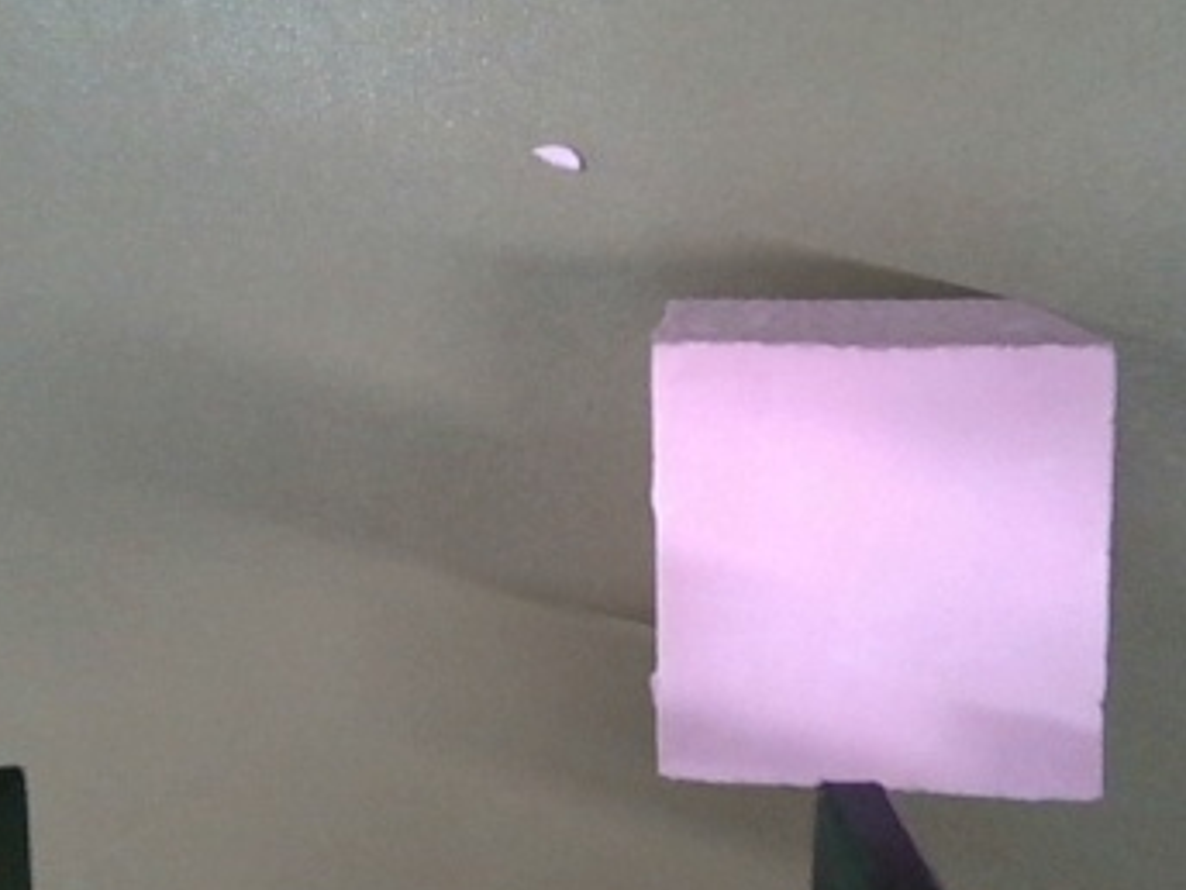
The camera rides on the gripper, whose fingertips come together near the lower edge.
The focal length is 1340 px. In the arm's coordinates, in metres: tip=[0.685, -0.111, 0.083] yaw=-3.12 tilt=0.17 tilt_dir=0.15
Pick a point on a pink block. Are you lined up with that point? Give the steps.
Pink block: at (884, 467)
Spot straight below the gripper: (530, 622)
Offset right in the picture ≈ 0.057 m
Offset up in the picture ≈ 0.043 m
Picture right, in the arm's axes = (cos(yaw), sin(yaw)) = (cos(-3.12), sin(-3.12)) = (-1.000, -0.022)
Picture up, in the arm's axes = (-sin(yaw), cos(yaw)) = (0.022, -1.000)
Move = offset right * picture right + offset up * picture up = 0.057 * (-1.000, -0.022) + 0.043 * (0.022, -1.000) = (-0.056, -0.044) m
Goal = tip + move = (0.685, -0.111) + (-0.056, -0.044) = (0.629, -0.155) m
Length of the move = sqrt((-0.056)^2 + (-0.044)^2) = 0.071 m
Lined up (within 0.02 m)? 0.071 >= 0.02, so no
